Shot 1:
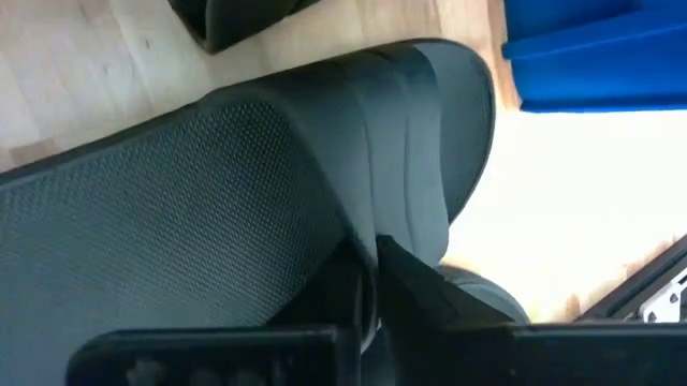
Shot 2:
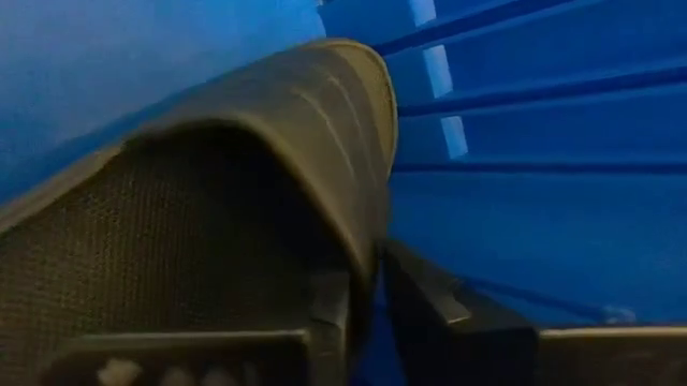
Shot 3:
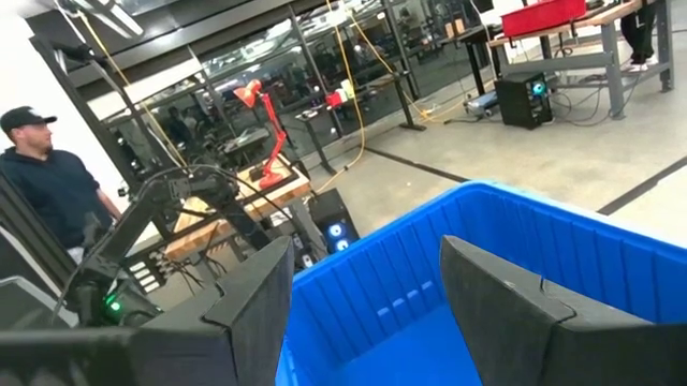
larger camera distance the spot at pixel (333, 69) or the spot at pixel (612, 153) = the spot at pixel (333, 69)
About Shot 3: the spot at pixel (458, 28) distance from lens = 4223 mm
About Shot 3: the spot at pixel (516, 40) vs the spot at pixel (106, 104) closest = the spot at pixel (516, 40)
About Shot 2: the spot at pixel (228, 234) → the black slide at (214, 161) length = 28 mm
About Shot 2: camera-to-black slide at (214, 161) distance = 123 mm
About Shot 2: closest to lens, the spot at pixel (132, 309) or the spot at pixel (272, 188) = the spot at pixel (132, 309)
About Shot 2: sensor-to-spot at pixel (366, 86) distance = 150 mm
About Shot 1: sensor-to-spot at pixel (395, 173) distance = 126 mm
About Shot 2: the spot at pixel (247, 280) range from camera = 132 mm
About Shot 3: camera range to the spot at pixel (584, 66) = 2949 mm
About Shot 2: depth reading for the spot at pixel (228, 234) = 130 mm
